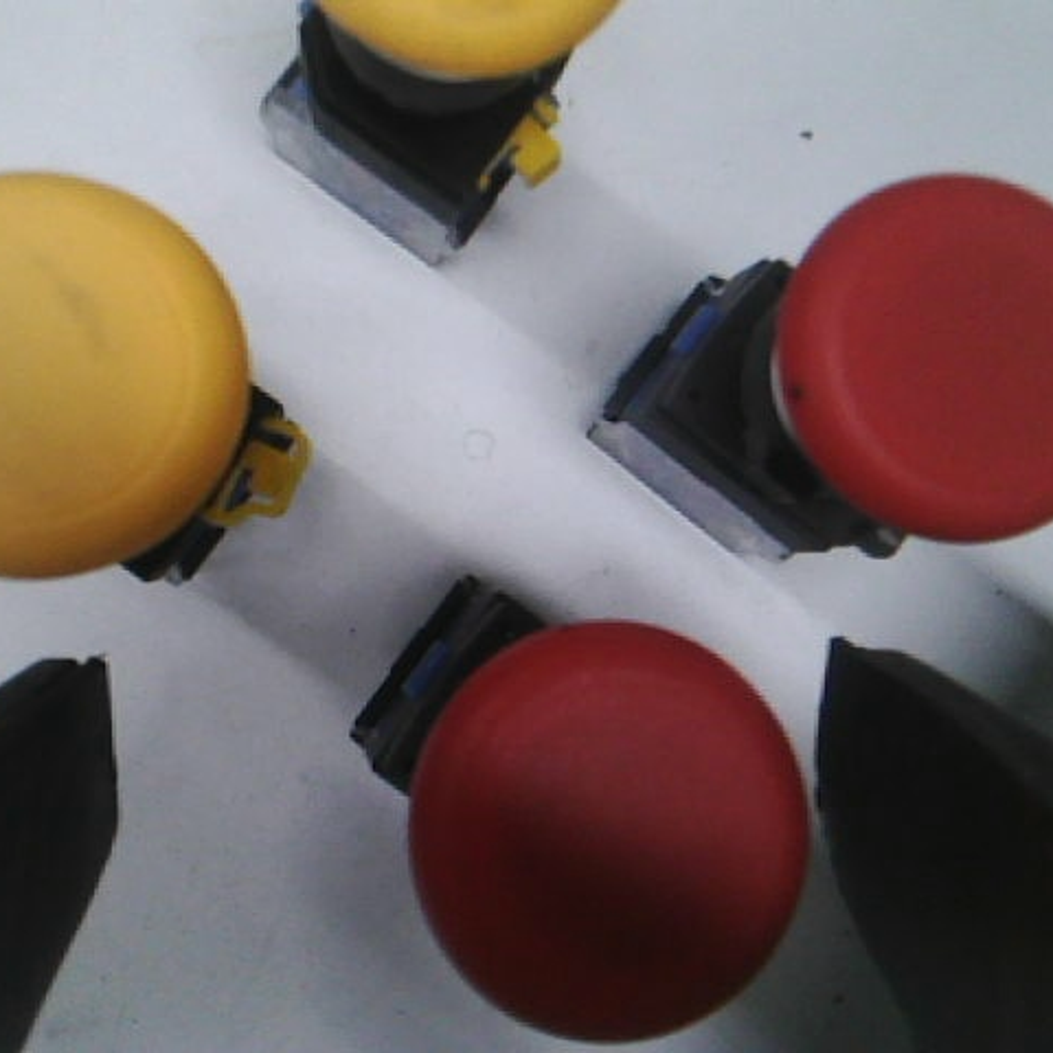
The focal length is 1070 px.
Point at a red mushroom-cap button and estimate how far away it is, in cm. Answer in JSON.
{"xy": [610, 821], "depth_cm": 10.0}
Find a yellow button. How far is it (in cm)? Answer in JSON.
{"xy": [31, 356], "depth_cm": 9.8}
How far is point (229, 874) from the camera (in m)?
0.168
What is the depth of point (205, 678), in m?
0.169
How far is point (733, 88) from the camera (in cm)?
18.9
